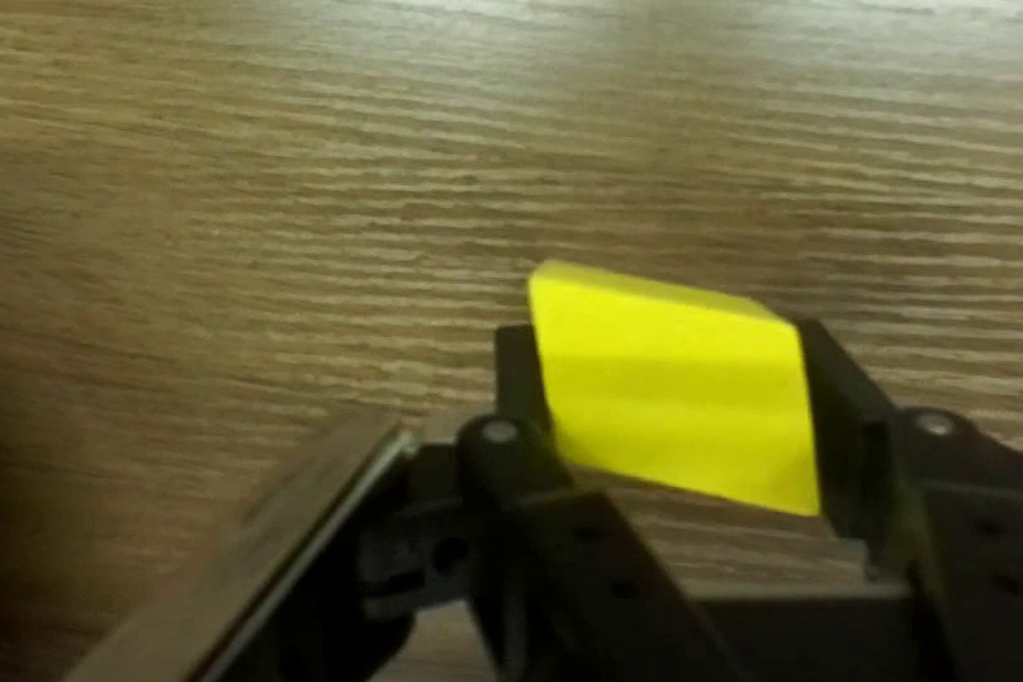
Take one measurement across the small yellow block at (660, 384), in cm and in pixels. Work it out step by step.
Real span ≈ 4.3 cm
Endpoints: (539, 360), (810, 414)
Span in pixels = √((810 - 539)² + (414 - 360)²) = 276 px
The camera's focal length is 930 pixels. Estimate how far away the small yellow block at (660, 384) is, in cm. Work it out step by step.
Depth = focal length × real span / span in pixels = 930 × 4.3 / 276 = 14.5 cm
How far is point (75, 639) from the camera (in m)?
0.21
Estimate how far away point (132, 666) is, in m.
0.09
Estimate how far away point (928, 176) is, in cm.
17.6
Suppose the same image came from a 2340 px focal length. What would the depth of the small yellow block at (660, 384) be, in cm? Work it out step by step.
Depth = focal length × real span / span in pixels = 2340 × 4.3 / 276 = 36.5 cm
